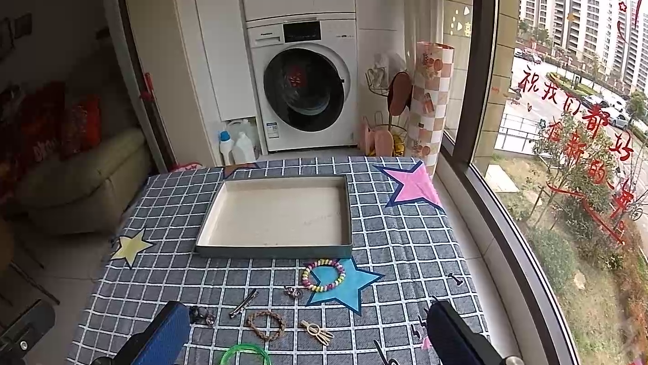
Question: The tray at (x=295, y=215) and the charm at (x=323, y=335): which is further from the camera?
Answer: The tray is the farther one.

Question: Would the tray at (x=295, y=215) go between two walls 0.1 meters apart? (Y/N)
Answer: N.

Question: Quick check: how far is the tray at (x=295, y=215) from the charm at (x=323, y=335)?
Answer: approx 26.6 centimeters

